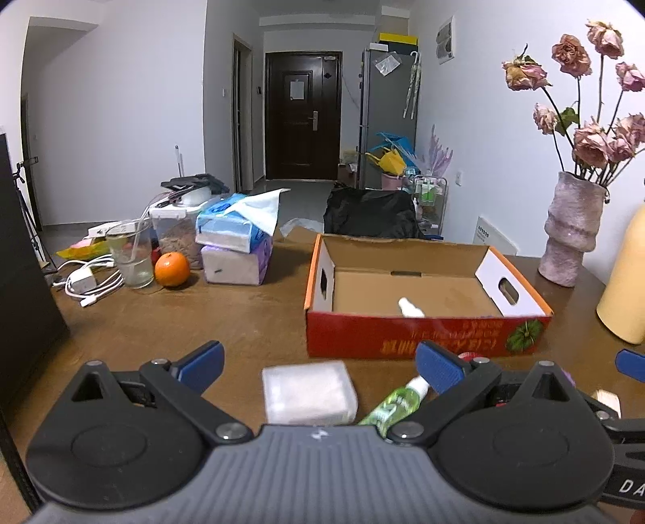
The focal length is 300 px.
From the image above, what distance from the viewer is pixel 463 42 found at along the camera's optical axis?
137.1cm

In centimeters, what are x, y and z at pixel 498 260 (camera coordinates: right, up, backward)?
(31.4, 1.4, -46.6)

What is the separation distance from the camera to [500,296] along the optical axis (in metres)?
0.438

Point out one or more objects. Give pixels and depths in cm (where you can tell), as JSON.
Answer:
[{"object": "clear plastic case", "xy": [309, 391]}, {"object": "tabletop", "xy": [242, 323], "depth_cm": 40.8}, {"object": "small white bottle", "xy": [410, 308]}]

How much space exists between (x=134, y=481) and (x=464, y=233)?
6.133 ft

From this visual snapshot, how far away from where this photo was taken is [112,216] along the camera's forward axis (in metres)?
2.678

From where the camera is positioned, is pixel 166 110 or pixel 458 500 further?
pixel 166 110

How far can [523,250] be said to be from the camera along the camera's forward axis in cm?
104.9

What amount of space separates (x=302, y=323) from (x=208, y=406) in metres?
0.346

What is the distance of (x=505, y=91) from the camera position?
105.4 cm

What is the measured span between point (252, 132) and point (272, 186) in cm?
84.9

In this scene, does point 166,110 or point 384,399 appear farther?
point 166,110

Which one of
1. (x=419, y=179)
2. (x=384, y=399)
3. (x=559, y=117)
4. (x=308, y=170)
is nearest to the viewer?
(x=384, y=399)

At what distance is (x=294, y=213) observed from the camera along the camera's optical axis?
3171 mm

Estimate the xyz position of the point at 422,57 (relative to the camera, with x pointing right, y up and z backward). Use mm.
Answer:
(972, 2019, -2245)

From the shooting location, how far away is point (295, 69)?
3843 millimetres

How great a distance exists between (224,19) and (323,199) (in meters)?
2.486

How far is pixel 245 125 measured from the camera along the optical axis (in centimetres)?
361.9
